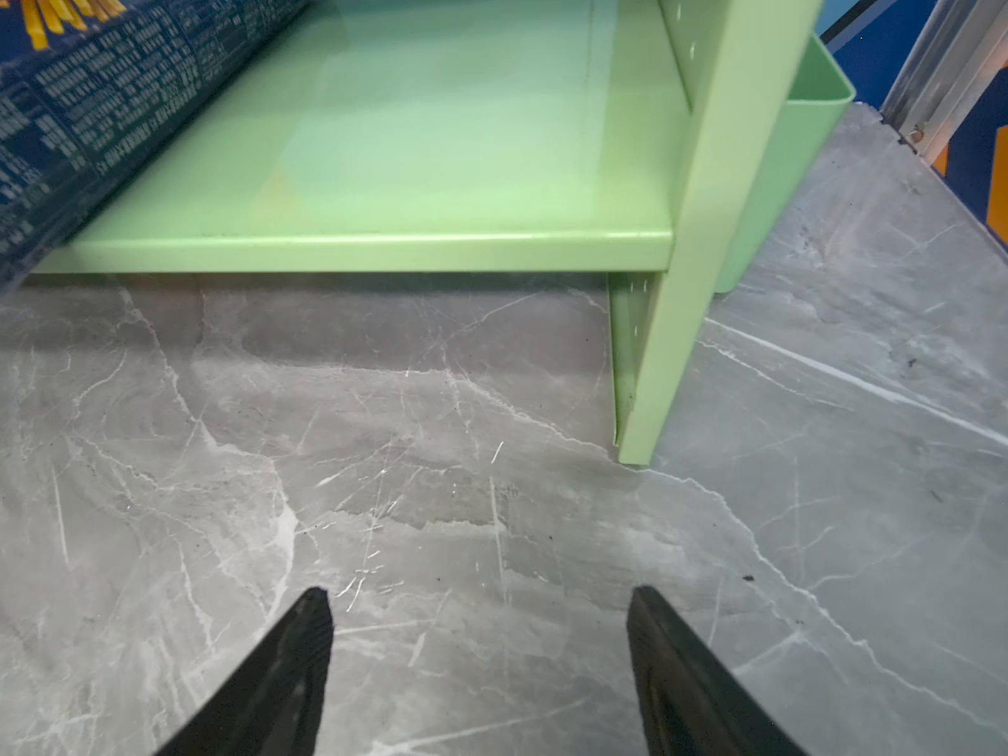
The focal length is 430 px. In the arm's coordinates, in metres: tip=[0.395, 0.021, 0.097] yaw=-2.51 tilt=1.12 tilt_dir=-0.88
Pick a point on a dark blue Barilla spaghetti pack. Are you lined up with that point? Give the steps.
Dark blue Barilla spaghetti pack: pixel (44, 92)
Where the gripper would land, going straight down: (508, 652)
Offset right in the picture: about -0.107 m
Offset up in the picture: about 0.107 m
Picture right, in the arm's axes = (cos(yaw), sin(yaw)) = (cos(-2.51), sin(-2.51)) = (-0.807, -0.590)
Picture up, in the arm's axes = (-sin(yaw), cos(yaw)) = (0.590, -0.807)
Move = offset right * picture right + offset up * picture up = -0.107 * (-0.807, -0.590) + 0.107 * (0.590, -0.807) = (0.149, -0.023) m
Goal = tip + move = (0.395, 0.021) + (0.149, -0.023) = (0.544, -0.002) m
Length of the move = sqrt(0.149^2 + (-0.023)^2) = 0.151 m
Lined up (within 0.02 m)? 0.151 >= 0.02, so no
